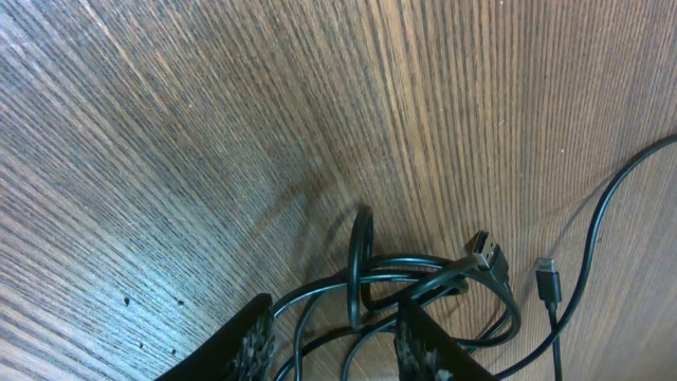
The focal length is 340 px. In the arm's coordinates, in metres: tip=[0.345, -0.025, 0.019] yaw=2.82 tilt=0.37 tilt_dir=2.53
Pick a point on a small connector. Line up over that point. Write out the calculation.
Small connector: pixel (546, 266)
Spot straight below the gripper: (304, 239)
Error right in the image ~ 0.133 m
Error up in the image ~ -0.054 m
Image right, in the arm's axes = (cos(yaw), sin(yaw)) = (cos(2.82), sin(2.82)) = (-0.949, 0.316)
Image up, in the arm's axes = (-sin(yaw), cos(yaw)) = (-0.316, -0.949)
Move = error right * image right + error up * image up = 0.133 * (-0.949, 0.316) + (-0.054) * (-0.316, -0.949) = (-0.109, 0.093) m
New position = tip + move = (0.345, -0.025) + (-0.109, 0.093) = (0.236, 0.068) m
Distance to move = sqrt((-0.109)**2 + 0.093**2) = 0.143 m
Lined up before the move (within 0.02 m)? 0.143 >= 0.02, so no
